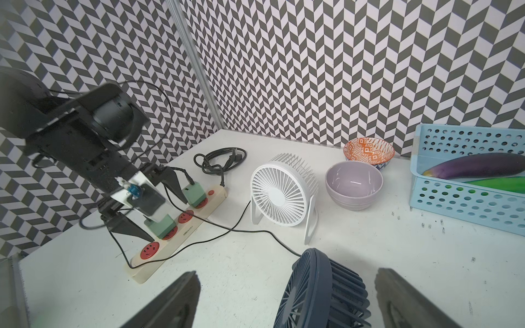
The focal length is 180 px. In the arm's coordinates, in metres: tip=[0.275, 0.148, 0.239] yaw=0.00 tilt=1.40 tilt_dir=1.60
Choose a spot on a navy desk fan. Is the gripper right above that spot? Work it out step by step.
Navy desk fan: pixel (320, 292)
Spot straight below the gripper: below the image
Offset right in the image: about 0.027 m
Offset up in the image: about 0.026 m
Image right, in the arm's axes = (cos(yaw), sin(yaw)) = (cos(0.00), sin(0.00)) = (1.000, 0.000)
Image up, in the arm's axes = (-sin(yaw), cos(yaw)) = (0.000, 1.000)
Move = offset right * image right + offset up * image up = 0.027 * (1.000, 0.000) + 0.026 * (0.000, 1.000) = (0.027, 0.026) m
Goal = tip + move = (0.275, 0.148) + (0.027, 0.026) = (0.302, 0.174) m
Length of the move = sqrt(0.027^2 + 0.026^2) = 0.037 m
Lined up (within 0.02 m)? 0.037 >= 0.02, so no
